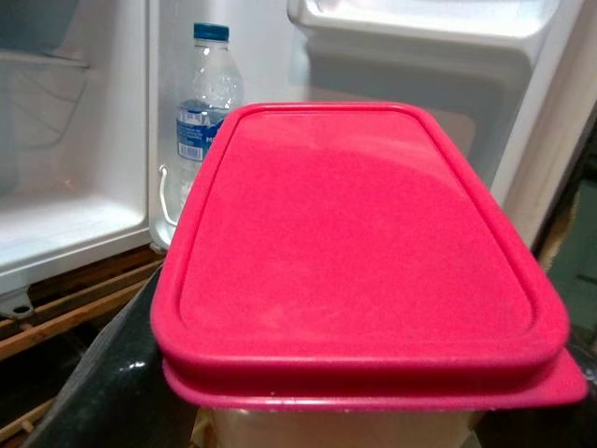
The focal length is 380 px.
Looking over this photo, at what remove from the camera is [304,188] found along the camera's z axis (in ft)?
0.246

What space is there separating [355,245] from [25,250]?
441mm

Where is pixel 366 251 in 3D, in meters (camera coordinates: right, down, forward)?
(0.011, 0.005, 0.064)

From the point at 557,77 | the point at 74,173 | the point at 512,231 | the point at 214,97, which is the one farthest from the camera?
the point at 74,173

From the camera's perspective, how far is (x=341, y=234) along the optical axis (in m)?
0.066

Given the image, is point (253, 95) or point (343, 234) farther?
point (253, 95)

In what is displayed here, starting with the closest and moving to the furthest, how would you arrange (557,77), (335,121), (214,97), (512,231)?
1. (512,231)
2. (335,121)
3. (557,77)
4. (214,97)

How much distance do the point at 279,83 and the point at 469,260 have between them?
35.3cm

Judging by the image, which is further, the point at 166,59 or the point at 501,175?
the point at 166,59

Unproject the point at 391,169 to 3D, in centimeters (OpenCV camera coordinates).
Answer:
(1.9, -1.0, 7.9)

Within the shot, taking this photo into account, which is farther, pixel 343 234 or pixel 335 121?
pixel 335 121

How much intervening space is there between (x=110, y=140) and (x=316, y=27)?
300 mm

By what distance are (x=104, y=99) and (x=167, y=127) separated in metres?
0.124

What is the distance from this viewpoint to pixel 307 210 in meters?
0.070

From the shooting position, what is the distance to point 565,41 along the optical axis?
21.8 cm

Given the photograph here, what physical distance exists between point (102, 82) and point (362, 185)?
47.6cm

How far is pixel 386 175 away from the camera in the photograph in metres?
0.077

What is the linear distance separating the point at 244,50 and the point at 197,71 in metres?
0.053

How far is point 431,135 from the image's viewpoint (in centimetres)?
8.8

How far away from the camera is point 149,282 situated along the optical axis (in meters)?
0.064

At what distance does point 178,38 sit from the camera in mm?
392

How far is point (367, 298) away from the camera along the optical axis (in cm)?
5.8

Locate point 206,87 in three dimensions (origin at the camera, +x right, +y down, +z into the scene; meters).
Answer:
(-0.091, -0.130, 0.371)
